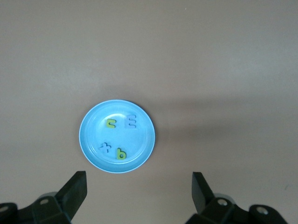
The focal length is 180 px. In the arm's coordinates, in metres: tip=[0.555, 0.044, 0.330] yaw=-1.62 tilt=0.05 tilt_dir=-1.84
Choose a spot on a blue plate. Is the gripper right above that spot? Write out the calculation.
Blue plate: pixel (139, 140)
Spot straight below the gripper: (140, 125)
Offset right in the image ~ -0.005 m
Offset up in the image ~ -0.043 m
Image right, in the arm's axes = (cos(yaw), sin(yaw)) = (cos(-1.62), sin(-1.62)) = (-0.049, -0.999)
Image up, in the arm's axes = (-sin(yaw), cos(yaw)) = (0.999, -0.049)
Move = offset right * image right + offset up * image up = -0.005 * (-0.049, -0.999) + (-0.043) * (0.999, -0.049) = (-0.043, 0.007) m
Target = tip + move = (0.555, 0.044) + (-0.043, 0.007) = (0.512, 0.051) m
Length of the move = sqrt((-0.043)**2 + 0.007**2) = 0.044 m
Lined up (within 0.02 m)? 0.044 >= 0.02, so no
